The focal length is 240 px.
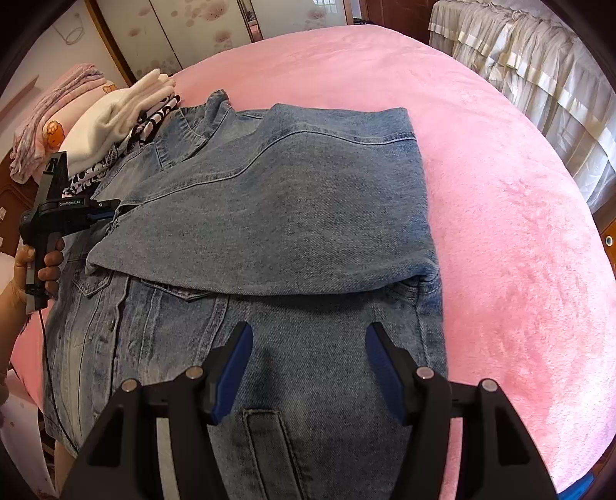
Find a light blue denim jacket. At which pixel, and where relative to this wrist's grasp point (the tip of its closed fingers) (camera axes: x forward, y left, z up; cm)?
[293,200], offset (3.6, 1.2, 8.3)

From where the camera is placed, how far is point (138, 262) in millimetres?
200

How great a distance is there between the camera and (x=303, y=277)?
14.8cm

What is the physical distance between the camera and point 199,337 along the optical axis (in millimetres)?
158

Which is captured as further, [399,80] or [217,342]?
[399,80]

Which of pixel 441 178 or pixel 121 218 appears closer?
pixel 441 178

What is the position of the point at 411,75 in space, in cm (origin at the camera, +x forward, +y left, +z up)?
(28.0, -18.1, 33.2)

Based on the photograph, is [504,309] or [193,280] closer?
[504,309]

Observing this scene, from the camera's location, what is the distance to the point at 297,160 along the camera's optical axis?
0.177 m

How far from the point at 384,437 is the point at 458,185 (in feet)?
0.659

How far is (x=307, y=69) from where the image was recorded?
0.366 meters

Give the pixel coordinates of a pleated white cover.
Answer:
[520,77]

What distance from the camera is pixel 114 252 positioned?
8.49 inches

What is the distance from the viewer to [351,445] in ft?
0.338

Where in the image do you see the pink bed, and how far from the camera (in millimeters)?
(501,192), 156 millimeters

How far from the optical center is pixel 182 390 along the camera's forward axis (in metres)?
0.065

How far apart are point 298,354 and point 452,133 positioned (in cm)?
27.1

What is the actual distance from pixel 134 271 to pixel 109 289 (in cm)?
5.9

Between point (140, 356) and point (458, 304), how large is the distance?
0.833 ft

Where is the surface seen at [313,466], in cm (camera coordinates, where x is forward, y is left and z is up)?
(10.0, -0.3, -11.6)
